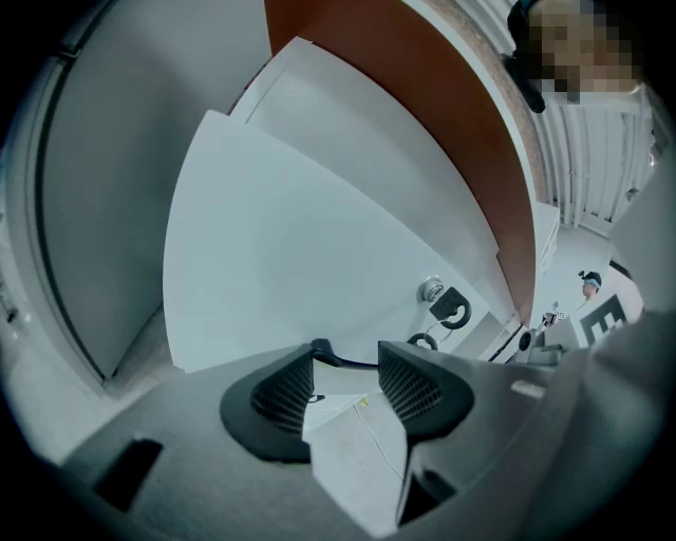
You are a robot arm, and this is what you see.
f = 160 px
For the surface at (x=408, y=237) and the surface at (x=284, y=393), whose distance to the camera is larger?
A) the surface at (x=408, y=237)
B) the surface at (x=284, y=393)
A
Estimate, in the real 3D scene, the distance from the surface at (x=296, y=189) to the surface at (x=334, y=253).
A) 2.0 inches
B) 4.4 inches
A
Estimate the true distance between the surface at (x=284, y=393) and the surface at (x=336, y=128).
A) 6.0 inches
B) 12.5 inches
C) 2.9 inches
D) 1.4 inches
A
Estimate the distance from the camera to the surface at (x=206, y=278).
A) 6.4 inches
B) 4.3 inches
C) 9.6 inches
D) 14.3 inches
B
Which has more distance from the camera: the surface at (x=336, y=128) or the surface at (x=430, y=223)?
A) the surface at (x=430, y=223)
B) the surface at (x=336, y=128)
A
